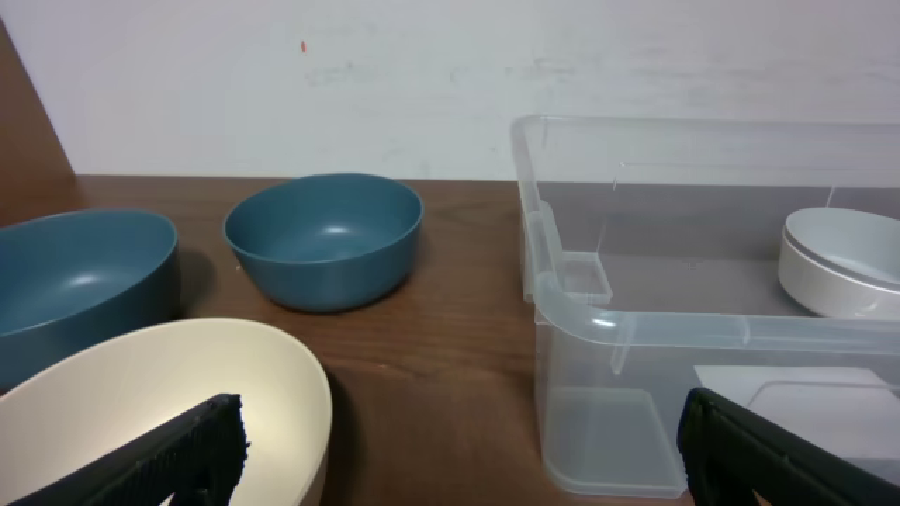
1. Horizontal centring check: should the container at (661, 198) move left or right, with the camera held still?
left
2. In the picture, would the blue bowl at (324, 231) be moved right or left to get to the container at (661, 198)?
right
3. After a forward step of 43 cm, would the gripper's fingertips sit short of the container at (661, 198)? True or false?
false
4. With a forward move of 70 cm, do the fingertips end up beyond where they'd be level with the blue bowl at (324, 231)? True or false?
true
